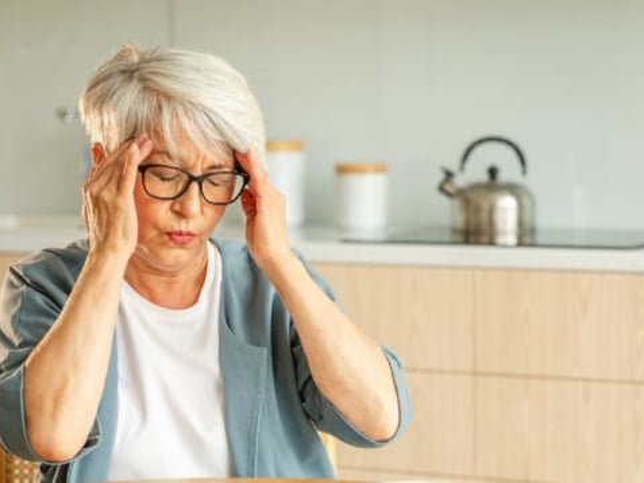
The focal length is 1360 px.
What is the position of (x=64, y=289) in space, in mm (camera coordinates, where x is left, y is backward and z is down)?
(339, -1785, 63)

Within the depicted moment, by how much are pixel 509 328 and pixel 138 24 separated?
1.47m

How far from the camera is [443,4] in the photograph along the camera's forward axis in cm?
342

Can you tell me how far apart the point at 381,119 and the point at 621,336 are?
990 millimetres

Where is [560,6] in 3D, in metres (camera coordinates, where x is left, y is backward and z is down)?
(-0.58, -3.30, -0.57)

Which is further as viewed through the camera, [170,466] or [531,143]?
[531,143]

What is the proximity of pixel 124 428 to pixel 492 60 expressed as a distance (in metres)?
1.90

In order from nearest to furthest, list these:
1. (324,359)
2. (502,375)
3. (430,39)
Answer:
(324,359) < (502,375) < (430,39)

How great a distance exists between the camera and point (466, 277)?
291 cm

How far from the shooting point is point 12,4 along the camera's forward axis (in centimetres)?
387

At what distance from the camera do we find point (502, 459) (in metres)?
2.90

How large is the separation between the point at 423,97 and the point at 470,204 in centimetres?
43

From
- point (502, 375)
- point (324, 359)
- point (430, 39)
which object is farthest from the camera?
point (430, 39)

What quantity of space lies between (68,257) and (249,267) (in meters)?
0.25

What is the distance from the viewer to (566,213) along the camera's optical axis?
3.35 metres

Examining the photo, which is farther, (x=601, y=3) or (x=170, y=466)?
(x=601, y=3)

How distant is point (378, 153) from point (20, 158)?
1.08 meters

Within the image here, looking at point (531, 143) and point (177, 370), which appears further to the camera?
point (531, 143)

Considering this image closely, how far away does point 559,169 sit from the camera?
11.0 ft

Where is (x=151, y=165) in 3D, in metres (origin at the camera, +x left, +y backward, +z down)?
(0.22, -1.74, -0.10)

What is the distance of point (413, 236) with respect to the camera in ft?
10.3

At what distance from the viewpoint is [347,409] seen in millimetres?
1730

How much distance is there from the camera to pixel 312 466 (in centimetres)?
180
